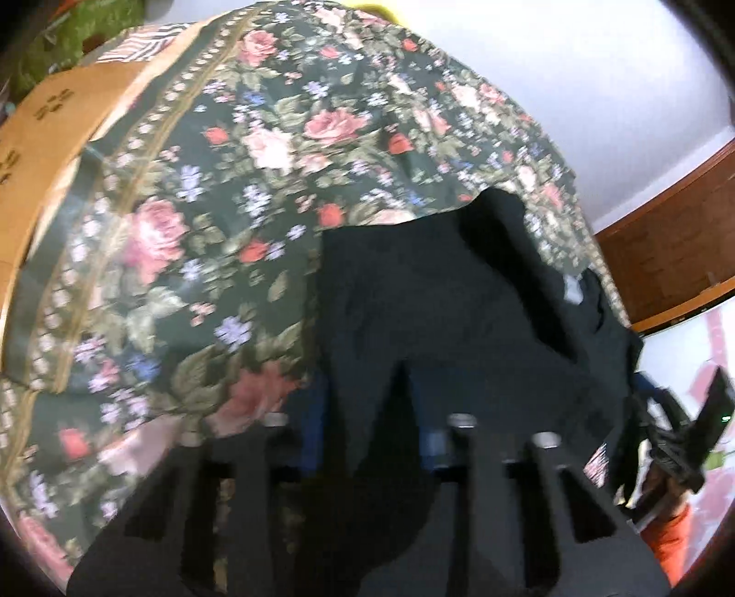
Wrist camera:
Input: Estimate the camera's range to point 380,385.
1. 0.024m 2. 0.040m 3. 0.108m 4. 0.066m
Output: 3
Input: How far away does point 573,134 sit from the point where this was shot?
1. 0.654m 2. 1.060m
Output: 2
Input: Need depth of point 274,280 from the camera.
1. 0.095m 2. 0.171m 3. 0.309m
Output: 2
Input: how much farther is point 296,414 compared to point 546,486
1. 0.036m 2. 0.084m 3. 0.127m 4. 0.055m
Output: 1
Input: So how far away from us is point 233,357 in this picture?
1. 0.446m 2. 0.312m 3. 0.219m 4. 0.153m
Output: 4
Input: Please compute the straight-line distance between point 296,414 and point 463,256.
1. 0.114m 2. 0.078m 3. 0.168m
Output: 1
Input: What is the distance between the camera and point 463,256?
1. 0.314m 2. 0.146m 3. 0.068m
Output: 2
